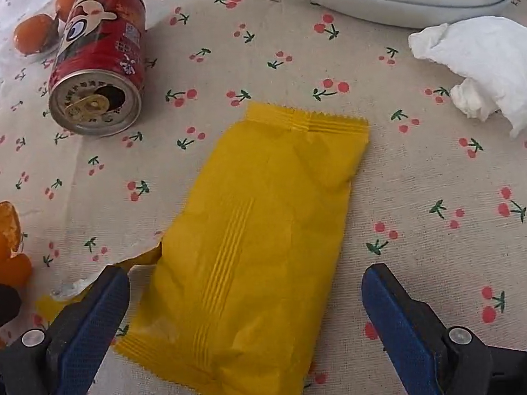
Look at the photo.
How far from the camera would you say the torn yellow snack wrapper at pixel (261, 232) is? 10.8cm.
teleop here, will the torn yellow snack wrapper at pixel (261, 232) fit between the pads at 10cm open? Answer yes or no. Yes.
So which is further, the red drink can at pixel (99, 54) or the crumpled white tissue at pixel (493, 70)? The red drink can.
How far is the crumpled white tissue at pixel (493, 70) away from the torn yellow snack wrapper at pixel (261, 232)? 11.4cm.
